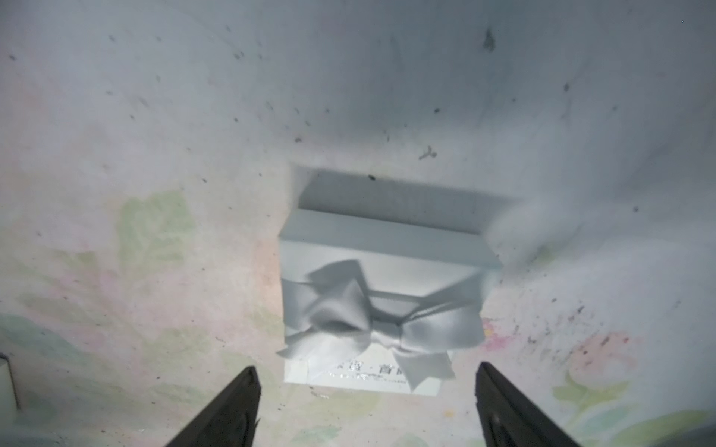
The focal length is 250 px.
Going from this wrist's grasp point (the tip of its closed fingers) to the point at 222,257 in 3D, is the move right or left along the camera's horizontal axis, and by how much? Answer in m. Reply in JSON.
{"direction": "left", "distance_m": 0.062}

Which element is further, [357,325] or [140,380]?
[140,380]

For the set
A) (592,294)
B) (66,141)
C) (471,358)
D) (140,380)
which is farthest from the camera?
(140,380)

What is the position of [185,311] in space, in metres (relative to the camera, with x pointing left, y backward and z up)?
(0.090, -0.129, -0.038)

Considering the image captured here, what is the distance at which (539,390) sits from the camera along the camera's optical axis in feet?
0.480

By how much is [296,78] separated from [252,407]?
0.106 meters

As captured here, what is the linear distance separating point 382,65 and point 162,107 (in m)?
0.074

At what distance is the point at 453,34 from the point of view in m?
0.072

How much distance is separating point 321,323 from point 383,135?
65mm

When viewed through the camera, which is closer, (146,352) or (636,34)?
(636,34)

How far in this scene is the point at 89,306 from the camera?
0.428 feet

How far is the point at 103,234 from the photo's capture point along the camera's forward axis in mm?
109

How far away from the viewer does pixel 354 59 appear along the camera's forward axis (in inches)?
2.99

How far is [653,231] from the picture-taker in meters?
0.097

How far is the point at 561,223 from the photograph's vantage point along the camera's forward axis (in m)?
0.098

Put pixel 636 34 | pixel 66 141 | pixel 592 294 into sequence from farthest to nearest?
pixel 592 294 → pixel 66 141 → pixel 636 34

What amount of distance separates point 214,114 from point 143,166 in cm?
3.7

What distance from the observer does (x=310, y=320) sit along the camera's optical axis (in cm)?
8.9

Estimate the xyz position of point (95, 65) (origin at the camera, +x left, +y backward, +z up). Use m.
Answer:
(0.084, -0.080, 0.049)

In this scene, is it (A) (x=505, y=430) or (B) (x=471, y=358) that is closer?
(A) (x=505, y=430)

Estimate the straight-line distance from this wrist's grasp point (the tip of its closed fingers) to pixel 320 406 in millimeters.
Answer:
92

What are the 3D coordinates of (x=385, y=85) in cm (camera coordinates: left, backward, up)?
(-0.8, -7.9, 4.3)

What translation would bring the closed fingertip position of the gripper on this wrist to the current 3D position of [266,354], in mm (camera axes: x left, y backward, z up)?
(54, -47, -14)

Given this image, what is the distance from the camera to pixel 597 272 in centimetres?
10.7

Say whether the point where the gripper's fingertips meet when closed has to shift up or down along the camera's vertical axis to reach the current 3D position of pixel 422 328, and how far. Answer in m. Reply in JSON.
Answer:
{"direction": "up", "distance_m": 0.018}

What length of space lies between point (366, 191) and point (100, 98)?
9.4 cm

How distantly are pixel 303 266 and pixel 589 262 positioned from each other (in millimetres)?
116
